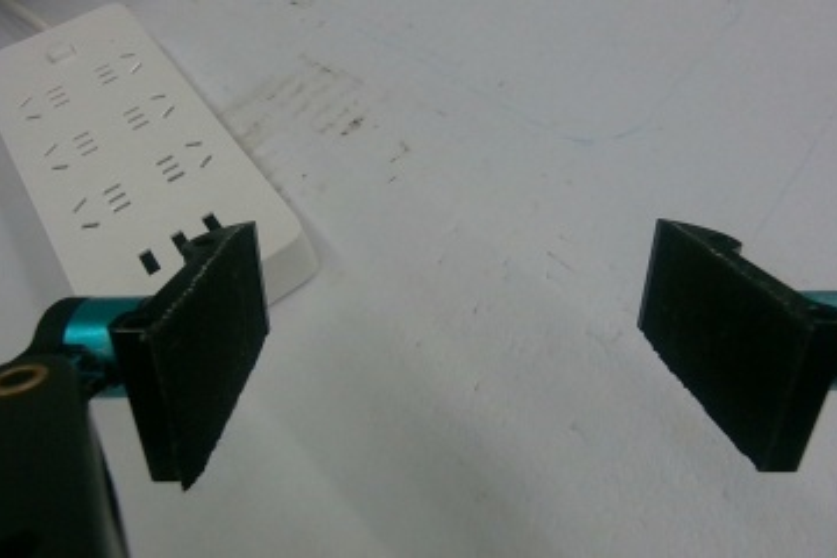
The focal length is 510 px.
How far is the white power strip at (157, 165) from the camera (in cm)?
21.2
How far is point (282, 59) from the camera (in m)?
0.302
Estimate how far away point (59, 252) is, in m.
0.201
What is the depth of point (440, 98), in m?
0.276
